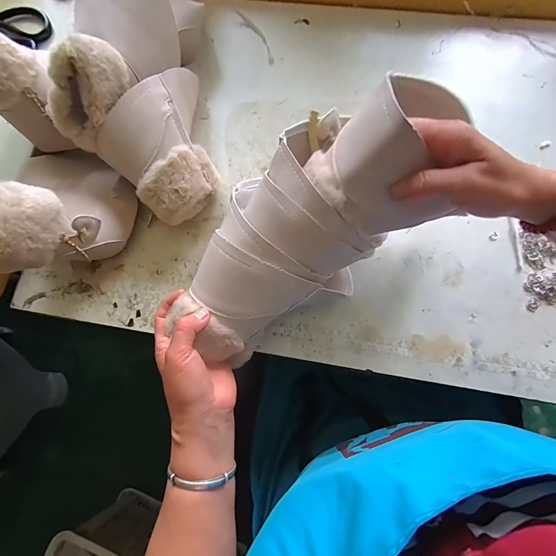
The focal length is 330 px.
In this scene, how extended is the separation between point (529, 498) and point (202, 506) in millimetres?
243

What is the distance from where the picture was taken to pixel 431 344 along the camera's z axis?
392 millimetres

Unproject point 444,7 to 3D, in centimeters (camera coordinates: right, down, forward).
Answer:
(24.9, -40.4, 51.2)

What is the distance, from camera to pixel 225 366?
0.355 metres

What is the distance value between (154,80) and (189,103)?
54 mm

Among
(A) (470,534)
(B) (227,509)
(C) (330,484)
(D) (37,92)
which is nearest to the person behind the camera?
(A) (470,534)

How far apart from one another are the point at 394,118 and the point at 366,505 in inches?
10.43

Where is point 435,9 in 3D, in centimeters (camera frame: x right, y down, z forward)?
(23.8, -40.6, 51.8)

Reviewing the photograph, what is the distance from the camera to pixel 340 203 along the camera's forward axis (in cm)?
29.2

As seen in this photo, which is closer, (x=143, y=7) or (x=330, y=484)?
(x=330, y=484)

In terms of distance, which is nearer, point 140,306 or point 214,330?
point 214,330

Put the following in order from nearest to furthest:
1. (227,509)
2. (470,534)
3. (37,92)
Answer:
(470,534)
(227,509)
(37,92)

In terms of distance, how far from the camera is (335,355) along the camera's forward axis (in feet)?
1.288

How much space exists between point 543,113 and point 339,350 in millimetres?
454

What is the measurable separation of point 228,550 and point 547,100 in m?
0.687

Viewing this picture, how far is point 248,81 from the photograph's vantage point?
504mm

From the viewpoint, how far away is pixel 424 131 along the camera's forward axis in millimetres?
262

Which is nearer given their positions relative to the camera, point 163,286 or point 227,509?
point 227,509

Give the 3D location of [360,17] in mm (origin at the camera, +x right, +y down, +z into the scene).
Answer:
(127, -402, 526)

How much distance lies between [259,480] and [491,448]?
35.2 centimetres

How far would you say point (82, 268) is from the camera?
0.435m

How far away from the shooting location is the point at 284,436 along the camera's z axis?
49.6cm

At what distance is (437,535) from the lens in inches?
7.31
